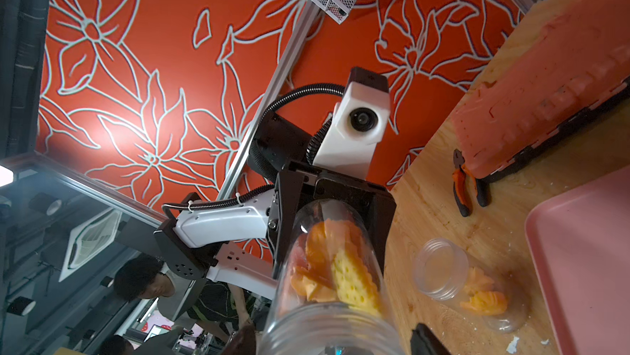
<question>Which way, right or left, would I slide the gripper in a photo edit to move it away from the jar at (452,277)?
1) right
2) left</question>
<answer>2</answer>
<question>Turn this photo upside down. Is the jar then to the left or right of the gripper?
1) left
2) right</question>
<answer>1</answer>
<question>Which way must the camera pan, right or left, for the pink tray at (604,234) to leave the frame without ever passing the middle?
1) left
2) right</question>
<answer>1</answer>
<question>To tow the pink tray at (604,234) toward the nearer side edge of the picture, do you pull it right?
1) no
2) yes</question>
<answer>2</answer>
